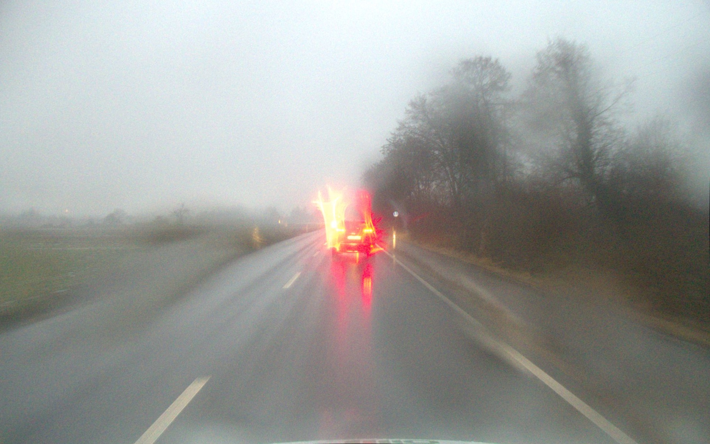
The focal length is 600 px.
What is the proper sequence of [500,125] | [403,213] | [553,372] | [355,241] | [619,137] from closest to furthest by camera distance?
1. [553,372]
2. [355,241]
3. [619,137]
4. [500,125]
5. [403,213]

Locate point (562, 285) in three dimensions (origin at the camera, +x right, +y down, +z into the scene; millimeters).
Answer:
(5971, 1896, 17680)

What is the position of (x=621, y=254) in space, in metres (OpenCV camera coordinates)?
(6.23, 0.81, 14.27)

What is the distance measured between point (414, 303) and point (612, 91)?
855 inches

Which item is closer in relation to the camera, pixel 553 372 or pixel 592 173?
pixel 553 372

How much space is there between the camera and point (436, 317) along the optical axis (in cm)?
970

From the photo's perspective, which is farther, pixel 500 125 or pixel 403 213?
pixel 403 213

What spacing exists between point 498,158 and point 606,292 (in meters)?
31.4

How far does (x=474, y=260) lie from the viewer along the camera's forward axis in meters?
27.3

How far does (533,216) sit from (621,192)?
1219 centimetres

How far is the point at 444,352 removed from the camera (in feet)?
23.4

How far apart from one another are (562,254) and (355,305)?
7.79 m

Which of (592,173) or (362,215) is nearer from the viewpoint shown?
(362,215)

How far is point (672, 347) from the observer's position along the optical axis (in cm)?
850

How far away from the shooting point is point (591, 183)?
31.8m

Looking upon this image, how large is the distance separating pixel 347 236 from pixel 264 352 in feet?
51.7

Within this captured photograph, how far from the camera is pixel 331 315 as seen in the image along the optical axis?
31.7ft

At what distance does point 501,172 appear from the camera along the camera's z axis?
152 feet

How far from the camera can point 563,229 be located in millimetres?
23239

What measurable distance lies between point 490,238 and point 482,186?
19528 mm

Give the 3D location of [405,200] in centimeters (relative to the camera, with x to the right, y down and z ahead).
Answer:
(567, -221, 7640)

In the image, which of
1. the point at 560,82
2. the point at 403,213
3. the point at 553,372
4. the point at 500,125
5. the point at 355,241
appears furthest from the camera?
the point at 403,213

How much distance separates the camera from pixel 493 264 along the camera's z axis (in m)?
25.6
